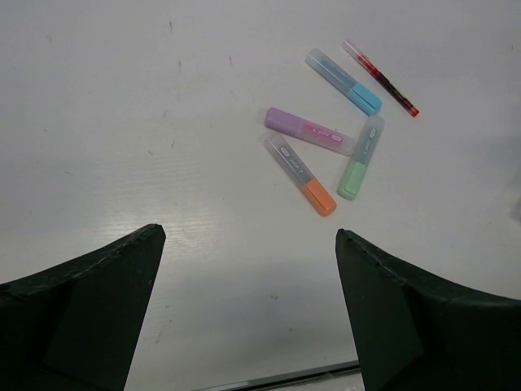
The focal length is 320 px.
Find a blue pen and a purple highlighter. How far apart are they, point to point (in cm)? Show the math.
Blue pen: at (317, 60), depth ≈ 41.3 cm
Purple highlighter: at (279, 120), depth ≈ 38.6 cm
Gap across the image ≈ 9.9 cm
Depth gap = 41.3 - 38.6 = 2.7 cm
Distance = sqrt(gap across the image^2 + depth gap^2) = sqrt(9.9^2 + 2.7^2) = 10.3 cm
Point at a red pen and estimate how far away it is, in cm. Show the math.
Position in the image: (348, 45)
Edge pixels: (344, 42), (417, 113)
Apparent size = sqrt((417 - 344)^2 + (113 - 42)^2) = 102 px
Real size ≈ 13.9 cm
Distance = focal length * real size / apparent size = 320 * 13.9 / 102 = 43.6 cm
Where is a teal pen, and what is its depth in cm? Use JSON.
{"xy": [353, 175], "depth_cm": 39.1}
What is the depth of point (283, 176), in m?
0.39
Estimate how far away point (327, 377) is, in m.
0.35
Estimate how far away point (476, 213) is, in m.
0.42
